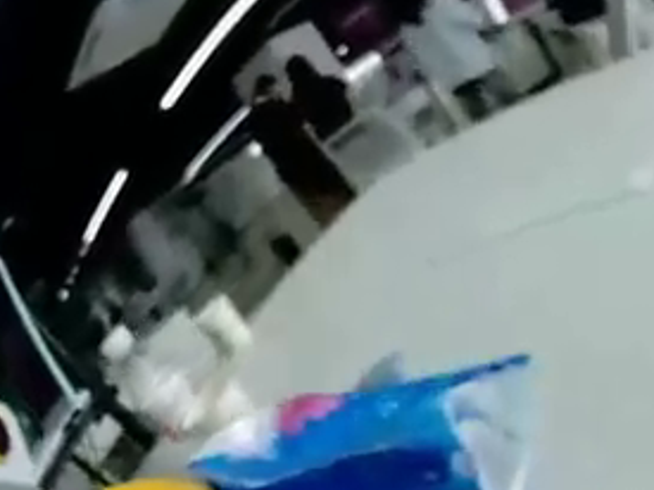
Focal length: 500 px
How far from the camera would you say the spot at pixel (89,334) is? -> 448.8 cm.
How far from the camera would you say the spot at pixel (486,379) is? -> 15.5 cm.
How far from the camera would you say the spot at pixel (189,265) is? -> 505.3 cm.
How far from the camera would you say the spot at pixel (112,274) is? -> 486.1 cm.
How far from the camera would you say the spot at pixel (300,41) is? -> 457.9 cm.
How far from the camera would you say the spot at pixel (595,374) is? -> 23.4 cm.
